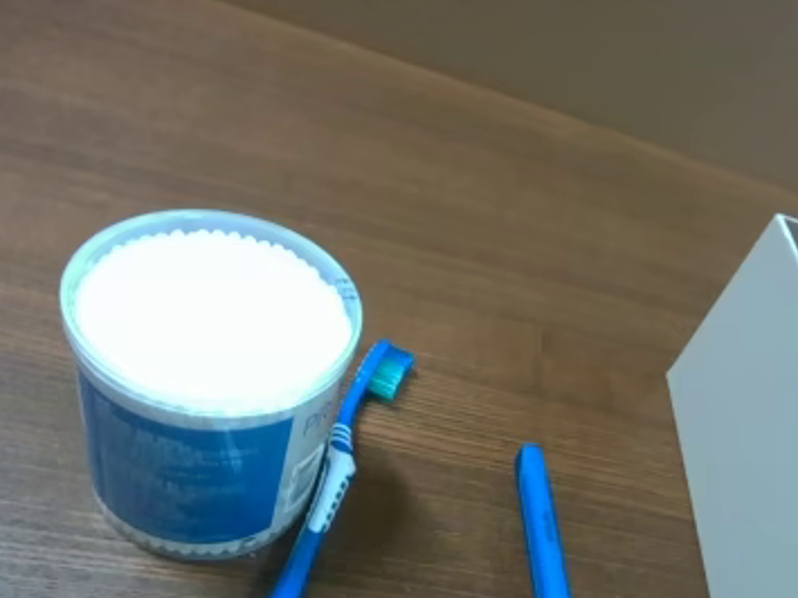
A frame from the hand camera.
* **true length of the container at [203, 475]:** 10.8 centimetres
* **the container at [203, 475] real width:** 7.1 centimetres
